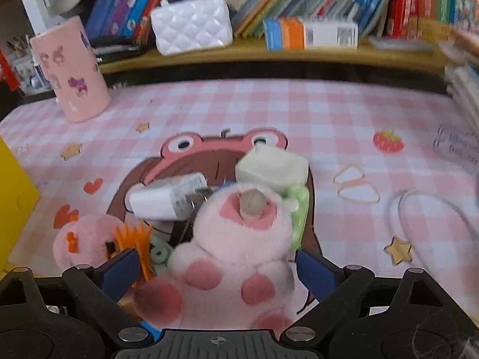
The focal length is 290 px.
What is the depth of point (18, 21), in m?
0.662
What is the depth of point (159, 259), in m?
0.199
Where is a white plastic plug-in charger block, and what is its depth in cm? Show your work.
Location: (278, 168)
Endpoints: (240, 160), (307, 179)
Size in the image = sqrt((307 - 240)^2 + (179 - 160)^2) = 70 px
Real size: about 5.9 cm
Distance = focal length * real size / size in the image = 290 * 5.9 / 70 = 24.4 cm
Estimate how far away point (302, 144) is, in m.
0.289
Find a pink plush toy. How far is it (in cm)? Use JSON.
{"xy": [81, 240], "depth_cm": 18.0}
